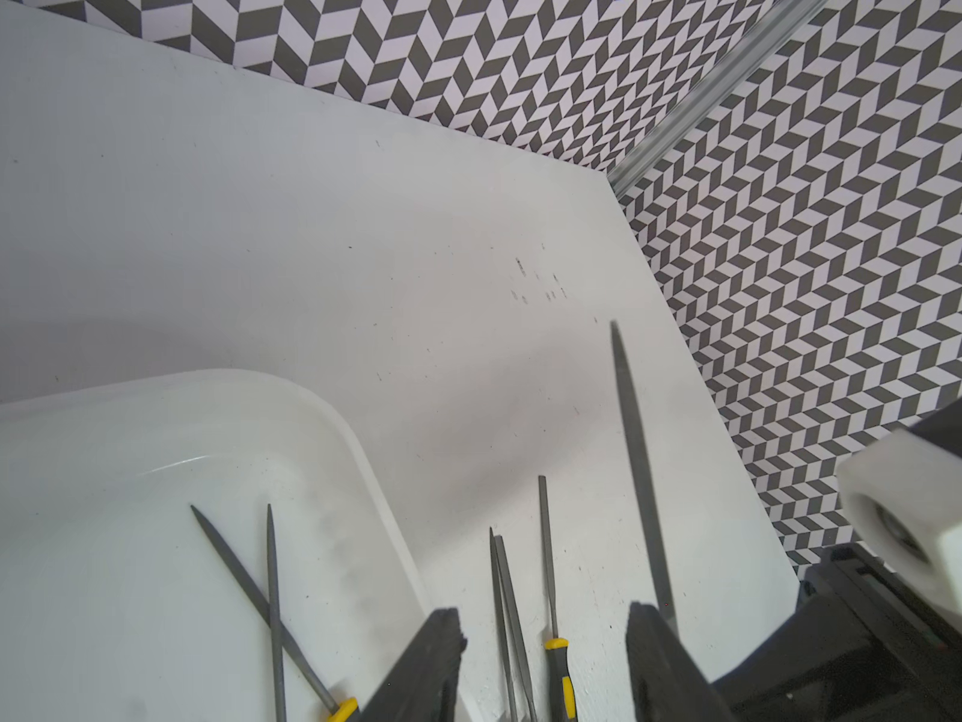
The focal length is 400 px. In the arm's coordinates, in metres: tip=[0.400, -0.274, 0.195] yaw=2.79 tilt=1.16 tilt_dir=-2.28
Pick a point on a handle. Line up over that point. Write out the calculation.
Handle: pixel (560, 695)
Going straight down, the gripper lands at: (300, 630)
Error right in the image ≈ -0.012 m (measured parallel to the ground, though from here the point appears right of the landing spot)
Error up in the image ≈ -0.015 m
Image right, in the arm's axes = (cos(yaw), sin(yaw)) = (cos(2.79), sin(2.79)) = (-0.939, 0.344)
Image up, in the arm's axes = (-sin(yaw), cos(yaw)) = (-0.344, -0.939)
Move = error right × image right + error up × image up = -0.012 × (-0.939, 0.344) + (-0.015) × (-0.344, -0.939) = (0.016, 0.010) m
Target = tip + move = (0.400, -0.274) + (0.016, 0.010) = (0.416, -0.264) m
Length of the move = √(0.016² + 0.010²) = 0.019 m
Lined up before moving (within 0.02 m)? 0.019 < 0.02, so yes
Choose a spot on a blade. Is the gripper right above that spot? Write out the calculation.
Blade: pixel (220, 545)
Going straight down, the gripper lands at: (300, 630)
Error right in the image ≈ -0.048 m
Error up in the image ≈ 0.033 m
Image right, in the arm's axes = (cos(yaw), sin(yaw)) = (cos(2.79), sin(2.79)) = (-0.939, 0.344)
Image up, in the arm's axes = (-sin(yaw), cos(yaw)) = (-0.344, -0.939)
Move = error right × image right + error up × image up = -0.048 × (-0.939, 0.344) + 0.033 × (-0.344, -0.939) = (0.034, -0.047) m
Target = tip + move = (0.400, -0.274) + (0.034, -0.047) = (0.434, -0.321) m
Length of the move = √(0.034² + (-0.047)²) = 0.058 m
Lined up (within 0.02 m)? 0.058 ≥ 0.02, so no
